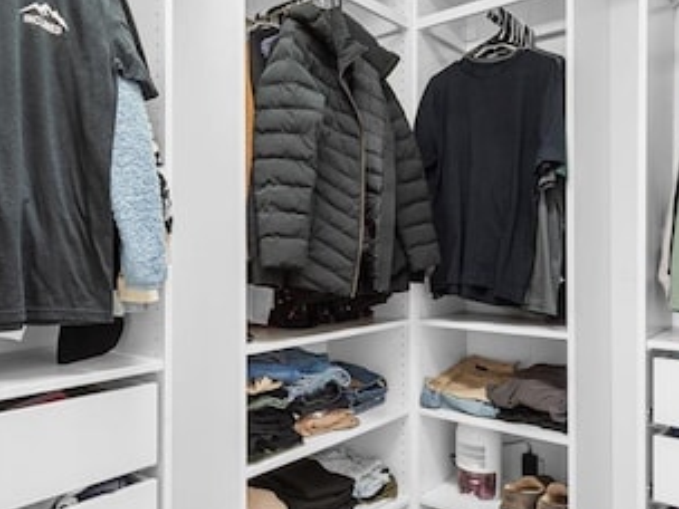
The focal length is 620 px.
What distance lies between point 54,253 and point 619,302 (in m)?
1.70

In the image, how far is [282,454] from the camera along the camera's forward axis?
5.32 feet

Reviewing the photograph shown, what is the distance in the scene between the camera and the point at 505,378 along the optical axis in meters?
2.03

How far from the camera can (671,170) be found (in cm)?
185

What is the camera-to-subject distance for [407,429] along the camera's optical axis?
2063mm

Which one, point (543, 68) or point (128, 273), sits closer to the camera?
point (128, 273)

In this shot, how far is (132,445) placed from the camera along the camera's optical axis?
47.0 inches

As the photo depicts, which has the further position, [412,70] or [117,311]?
[412,70]

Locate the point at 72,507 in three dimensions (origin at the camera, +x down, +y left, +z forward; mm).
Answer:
(447, 474, 1100)

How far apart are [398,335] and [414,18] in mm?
1050

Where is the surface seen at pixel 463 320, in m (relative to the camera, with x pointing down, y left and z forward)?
(0.21, -0.39, 2.01)

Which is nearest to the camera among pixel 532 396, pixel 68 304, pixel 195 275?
pixel 68 304

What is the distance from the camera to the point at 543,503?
1831mm

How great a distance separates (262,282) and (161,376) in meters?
0.36

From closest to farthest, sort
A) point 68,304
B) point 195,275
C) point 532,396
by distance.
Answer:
1. point 68,304
2. point 195,275
3. point 532,396

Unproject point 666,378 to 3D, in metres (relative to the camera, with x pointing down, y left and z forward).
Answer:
(0.30, -0.79, 1.55)

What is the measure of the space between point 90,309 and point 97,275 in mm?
62

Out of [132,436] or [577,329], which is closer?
[132,436]

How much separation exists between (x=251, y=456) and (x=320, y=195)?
68 centimetres

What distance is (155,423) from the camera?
1.24m

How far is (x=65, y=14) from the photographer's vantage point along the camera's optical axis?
1.10m

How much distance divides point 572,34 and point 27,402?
1.61 m

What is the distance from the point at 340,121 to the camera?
65.1 inches
